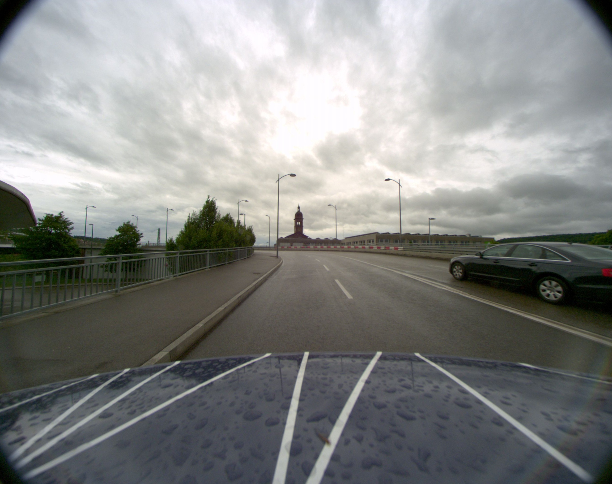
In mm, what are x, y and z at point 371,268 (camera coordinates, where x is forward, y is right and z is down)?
(12660, 3786, 1436)

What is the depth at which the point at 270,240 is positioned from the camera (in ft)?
176

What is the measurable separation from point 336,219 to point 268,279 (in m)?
31.7

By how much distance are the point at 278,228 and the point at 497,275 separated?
57.7ft

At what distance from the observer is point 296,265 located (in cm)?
1619

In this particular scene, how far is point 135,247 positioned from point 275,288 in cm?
4652

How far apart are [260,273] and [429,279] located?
7.62m

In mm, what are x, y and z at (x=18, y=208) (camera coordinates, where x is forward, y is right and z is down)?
(11156, -14994, -1877)

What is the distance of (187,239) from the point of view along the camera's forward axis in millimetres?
11687

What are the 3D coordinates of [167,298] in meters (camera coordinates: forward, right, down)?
(5.77, -3.75, 1.45)

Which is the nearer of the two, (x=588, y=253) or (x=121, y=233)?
(x=588, y=253)

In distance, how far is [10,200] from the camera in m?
9.67

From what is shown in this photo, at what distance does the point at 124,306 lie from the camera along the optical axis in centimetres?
504

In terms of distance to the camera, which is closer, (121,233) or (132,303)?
(132,303)

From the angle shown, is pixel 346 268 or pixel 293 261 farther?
pixel 293 261

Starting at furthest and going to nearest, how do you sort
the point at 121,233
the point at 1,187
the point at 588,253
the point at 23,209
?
the point at 121,233, the point at 23,209, the point at 1,187, the point at 588,253

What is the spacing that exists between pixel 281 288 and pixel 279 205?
49.6ft

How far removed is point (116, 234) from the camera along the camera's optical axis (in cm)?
3885

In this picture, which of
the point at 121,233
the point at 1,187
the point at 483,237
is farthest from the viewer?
the point at 483,237

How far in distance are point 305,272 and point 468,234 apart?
84439 mm

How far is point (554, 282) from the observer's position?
483 centimetres

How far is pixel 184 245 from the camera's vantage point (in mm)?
11469

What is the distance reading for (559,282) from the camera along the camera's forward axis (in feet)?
15.6
